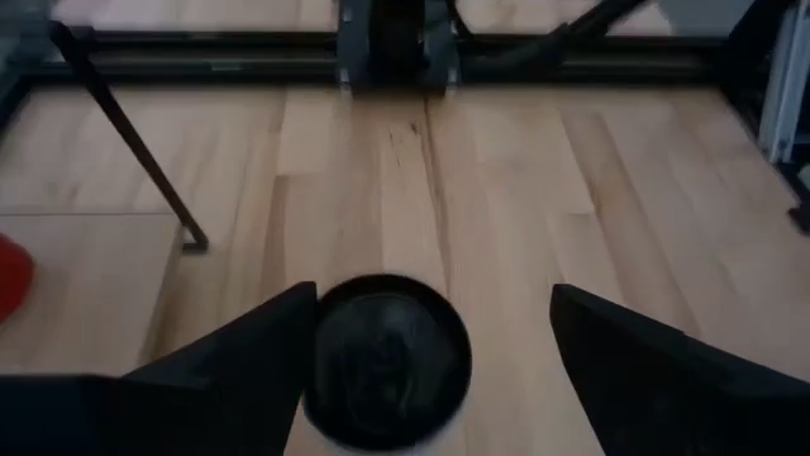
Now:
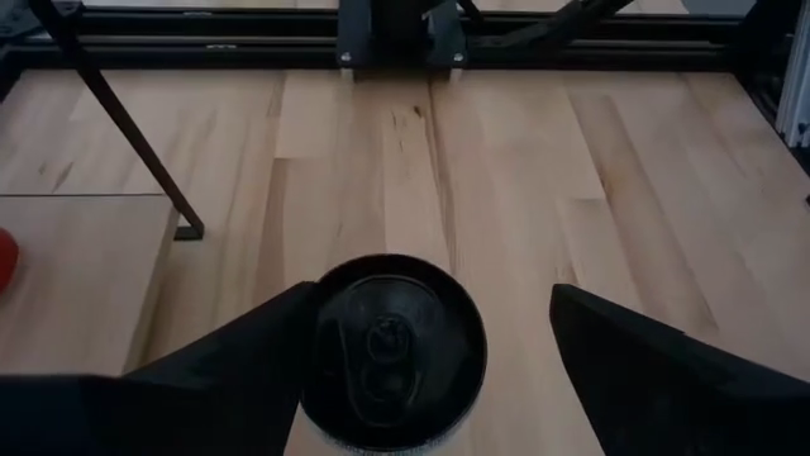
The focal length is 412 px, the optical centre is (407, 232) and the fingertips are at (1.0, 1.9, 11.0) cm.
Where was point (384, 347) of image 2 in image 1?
[379, 359]
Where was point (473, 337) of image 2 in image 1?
[461, 351]
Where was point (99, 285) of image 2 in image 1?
[110, 299]
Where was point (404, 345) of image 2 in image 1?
[397, 356]
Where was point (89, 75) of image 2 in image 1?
[101, 98]
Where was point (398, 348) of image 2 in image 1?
[391, 360]
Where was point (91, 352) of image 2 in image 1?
[102, 360]
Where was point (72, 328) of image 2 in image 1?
[85, 339]
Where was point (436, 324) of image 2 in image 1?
[427, 337]
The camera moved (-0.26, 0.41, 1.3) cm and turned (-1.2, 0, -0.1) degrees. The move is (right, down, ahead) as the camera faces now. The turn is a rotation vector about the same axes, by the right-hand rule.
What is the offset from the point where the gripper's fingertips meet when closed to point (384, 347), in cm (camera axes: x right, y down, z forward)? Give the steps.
Same point in image 1: (379, 359)
Lens distortion: small
With the camera's turn undone = (379, 359) rotated by (1.2, 0, 0.1) degrees = (379, 350)
Shift in x = 379 − 384 = -5 px, too small to triangulate
Depth ≈ 11.1 cm
Right of the camera = (x − centre x) × depth / focal length = (384 − 407) × 11.1 / 412 = -0.6 cm
Down from the camera = (y − centre y) × depth / focal length = (347 − 232) × 11.1 / 412 = 3.1 cm
Offset = (right, down, depth) − fingertips = (-0.6, 3.1, 11.1) − (1.0, 1.9, 11.0) = (-1.6, 1.2, 0.1) cm
If I closed now, would that point be between the fingertips? maybe
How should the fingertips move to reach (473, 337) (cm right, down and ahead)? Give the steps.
Same point in image 1: (461, 351)
Lens distortion: small, but the parallax is too slight for a reliable depth
Depth ≈ 11.6 cm
Right of the camera = (x − centre x) × depth / focal length = (473 − 407) × 11.6 / 412 = 1.9 cm
Down from the camera = (y − centre y) × depth / focal length = (337 − 232) × 11.6 / 412 = 3.0 cm
Offset = (right, down, depth) − fingertips = (1.9, 3.0, 11.6) − (1.0, 1.9, 11.0) = (0.9, 1.1, 0.6) cm
If I closed now, would that point be between the fingertips? maybe
